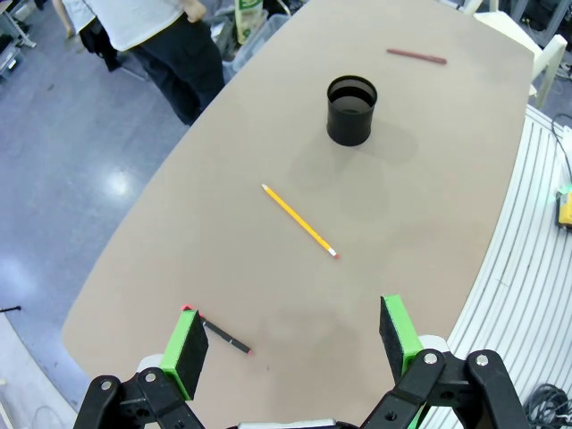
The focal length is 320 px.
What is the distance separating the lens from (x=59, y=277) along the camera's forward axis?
1.635 metres

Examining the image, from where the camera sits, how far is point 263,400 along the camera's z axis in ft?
1.504

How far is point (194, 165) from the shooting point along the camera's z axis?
0.598 meters

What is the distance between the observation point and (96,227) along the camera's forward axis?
1.690m

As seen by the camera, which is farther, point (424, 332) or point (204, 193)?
point (204, 193)

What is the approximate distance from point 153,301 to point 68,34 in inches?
133.91

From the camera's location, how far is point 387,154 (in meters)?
0.561

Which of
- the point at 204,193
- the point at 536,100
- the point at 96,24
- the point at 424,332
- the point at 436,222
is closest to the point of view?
the point at 424,332

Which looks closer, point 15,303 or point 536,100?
point 536,100

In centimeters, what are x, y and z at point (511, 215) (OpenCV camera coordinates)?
(52.2, -1.4, 63.3)

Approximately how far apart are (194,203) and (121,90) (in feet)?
6.529

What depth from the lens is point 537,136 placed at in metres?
0.676

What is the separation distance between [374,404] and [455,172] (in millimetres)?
422

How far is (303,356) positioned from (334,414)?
108 mm

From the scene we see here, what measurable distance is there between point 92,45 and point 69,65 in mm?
870

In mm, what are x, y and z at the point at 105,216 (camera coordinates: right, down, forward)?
(-1069, -29, 1699)

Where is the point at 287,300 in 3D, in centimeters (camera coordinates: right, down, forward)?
(-0.1, 12.5, 50.4)

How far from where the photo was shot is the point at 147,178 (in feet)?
5.677

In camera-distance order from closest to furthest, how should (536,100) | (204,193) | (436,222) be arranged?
(436,222)
(204,193)
(536,100)

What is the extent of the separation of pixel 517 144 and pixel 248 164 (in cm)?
55.2

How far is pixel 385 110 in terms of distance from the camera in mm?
589

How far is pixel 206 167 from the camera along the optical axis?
0.594m

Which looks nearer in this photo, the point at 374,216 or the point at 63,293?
the point at 374,216
